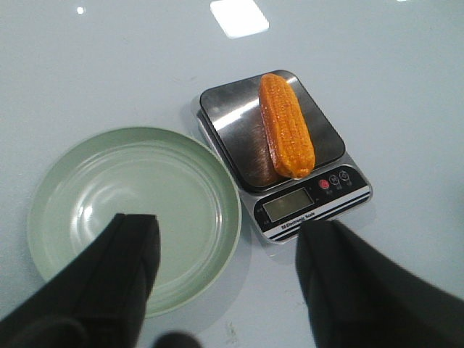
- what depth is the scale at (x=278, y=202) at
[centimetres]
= 37.6
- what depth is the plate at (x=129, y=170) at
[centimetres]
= 38.5
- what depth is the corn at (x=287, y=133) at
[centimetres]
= 35.9
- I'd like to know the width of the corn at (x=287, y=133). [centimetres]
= 4.1
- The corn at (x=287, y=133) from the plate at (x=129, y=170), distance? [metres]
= 0.173
